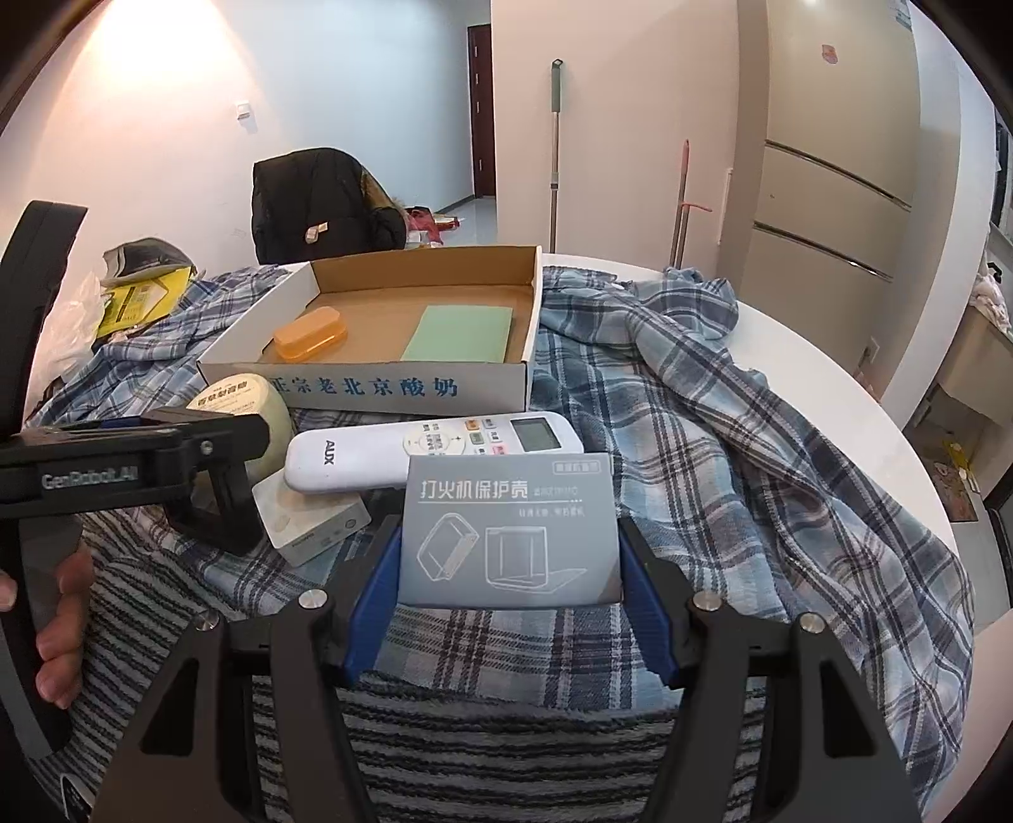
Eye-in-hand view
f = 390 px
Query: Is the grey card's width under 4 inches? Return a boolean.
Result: True
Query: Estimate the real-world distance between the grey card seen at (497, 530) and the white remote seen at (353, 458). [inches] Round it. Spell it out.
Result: Four inches.
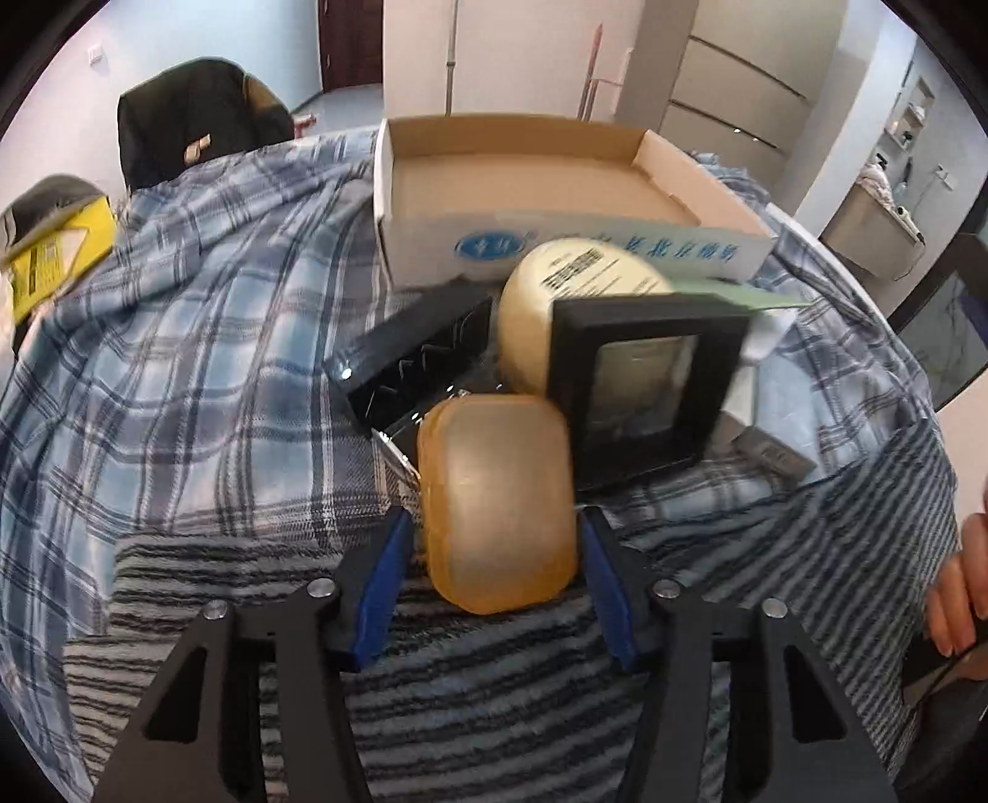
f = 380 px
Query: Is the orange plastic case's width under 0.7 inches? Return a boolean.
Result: False
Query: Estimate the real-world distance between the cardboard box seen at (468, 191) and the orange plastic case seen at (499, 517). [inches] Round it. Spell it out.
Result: Nine inches.
